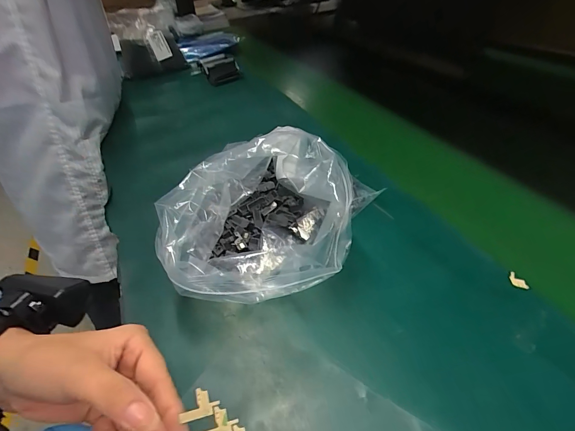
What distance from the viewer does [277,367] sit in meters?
0.258

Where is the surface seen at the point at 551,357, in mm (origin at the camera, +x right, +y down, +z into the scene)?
(194, 105, 257)

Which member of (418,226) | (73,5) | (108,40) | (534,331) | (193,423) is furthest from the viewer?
(108,40)

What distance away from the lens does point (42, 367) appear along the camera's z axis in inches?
6.88

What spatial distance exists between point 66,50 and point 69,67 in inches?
0.84

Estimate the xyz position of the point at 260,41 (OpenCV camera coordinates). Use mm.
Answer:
(-71, -453, 848)

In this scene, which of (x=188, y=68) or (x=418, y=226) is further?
(x=188, y=68)

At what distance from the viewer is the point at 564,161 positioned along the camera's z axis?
0.619 meters

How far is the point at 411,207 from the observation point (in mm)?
375

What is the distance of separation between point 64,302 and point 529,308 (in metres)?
0.367

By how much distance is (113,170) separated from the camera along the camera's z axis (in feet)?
1.611

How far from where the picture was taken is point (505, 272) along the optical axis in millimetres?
311

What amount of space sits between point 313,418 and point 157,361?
0.115m

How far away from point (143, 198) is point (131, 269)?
0.448 ft

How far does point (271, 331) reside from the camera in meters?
0.277

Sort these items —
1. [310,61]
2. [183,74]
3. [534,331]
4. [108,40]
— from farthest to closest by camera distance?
[310,61] > [183,74] > [108,40] > [534,331]

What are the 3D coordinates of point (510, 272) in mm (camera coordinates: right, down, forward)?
(200, 51, 310)

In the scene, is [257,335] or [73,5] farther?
[73,5]

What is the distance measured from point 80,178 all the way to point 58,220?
0.098 meters

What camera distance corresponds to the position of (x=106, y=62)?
0.525m

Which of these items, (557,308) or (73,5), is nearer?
(557,308)

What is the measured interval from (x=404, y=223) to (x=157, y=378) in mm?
276

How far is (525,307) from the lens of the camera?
0.286 meters
